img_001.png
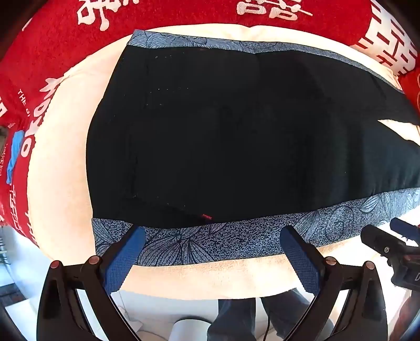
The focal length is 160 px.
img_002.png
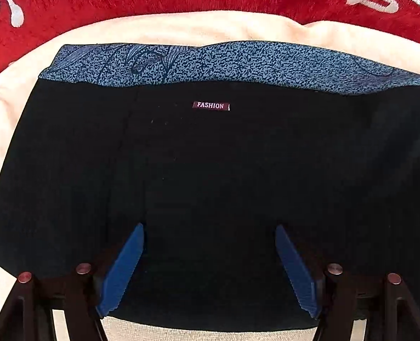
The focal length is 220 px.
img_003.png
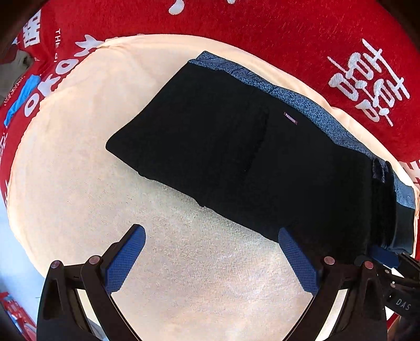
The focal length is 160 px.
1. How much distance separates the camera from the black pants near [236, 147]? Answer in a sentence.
Along the camera's viewing axis, the black pants near [236, 147] are 6.0 inches out.
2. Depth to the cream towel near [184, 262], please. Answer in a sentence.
The range from the camera to the cream towel near [184, 262] is 5.3 inches.
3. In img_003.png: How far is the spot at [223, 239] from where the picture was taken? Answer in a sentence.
The image puts the spot at [223, 239] at a depth of 5.6 inches.
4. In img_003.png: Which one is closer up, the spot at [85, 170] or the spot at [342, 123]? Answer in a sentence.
Of the spot at [85, 170] and the spot at [342, 123], nearest the camera position is the spot at [85, 170].
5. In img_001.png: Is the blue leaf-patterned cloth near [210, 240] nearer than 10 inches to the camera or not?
yes
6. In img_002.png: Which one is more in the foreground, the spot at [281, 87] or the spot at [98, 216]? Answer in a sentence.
Of the spot at [281, 87] and the spot at [98, 216], the one in front from the camera's view is the spot at [98, 216].
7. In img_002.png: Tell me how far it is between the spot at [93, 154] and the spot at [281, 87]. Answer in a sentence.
Taking depth into account, the spot at [93, 154] and the spot at [281, 87] are 5.7 inches apart.
